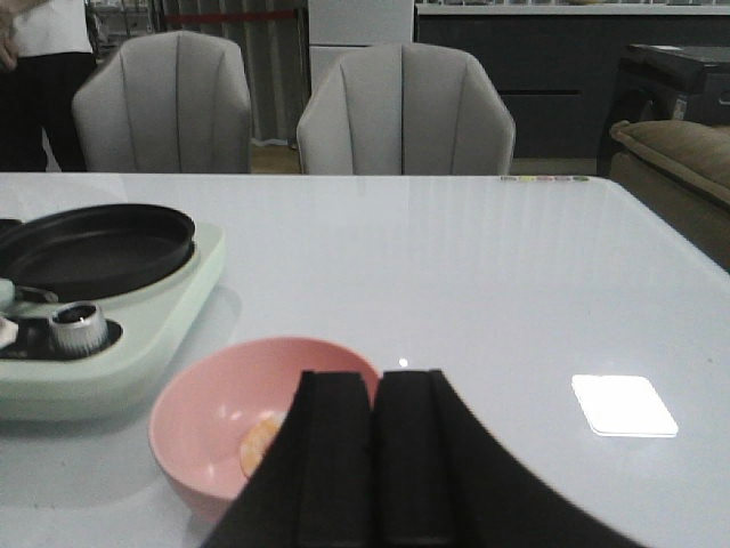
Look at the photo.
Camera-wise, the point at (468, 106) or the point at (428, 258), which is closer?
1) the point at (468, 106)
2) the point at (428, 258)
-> 2) the point at (428, 258)
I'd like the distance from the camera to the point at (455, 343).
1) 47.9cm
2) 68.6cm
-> 1) 47.9cm
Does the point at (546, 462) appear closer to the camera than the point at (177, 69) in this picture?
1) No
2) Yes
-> 2) Yes
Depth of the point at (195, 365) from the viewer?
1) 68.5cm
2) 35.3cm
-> 2) 35.3cm
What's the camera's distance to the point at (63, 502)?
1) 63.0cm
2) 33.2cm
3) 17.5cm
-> 2) 33.2cm
